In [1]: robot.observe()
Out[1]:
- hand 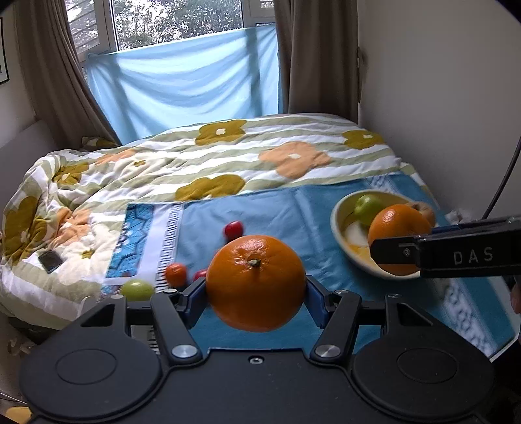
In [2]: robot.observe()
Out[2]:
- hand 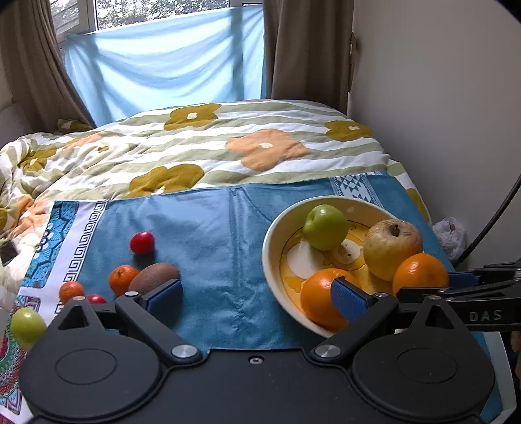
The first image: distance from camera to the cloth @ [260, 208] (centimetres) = 45.3
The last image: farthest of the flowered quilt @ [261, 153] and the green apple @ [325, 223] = flowered quilt
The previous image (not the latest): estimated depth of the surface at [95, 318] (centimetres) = 7.4
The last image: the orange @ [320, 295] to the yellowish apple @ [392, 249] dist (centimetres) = 9.3
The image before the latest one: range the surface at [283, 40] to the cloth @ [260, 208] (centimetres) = 130.9
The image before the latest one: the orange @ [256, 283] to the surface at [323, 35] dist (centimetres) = 157.1
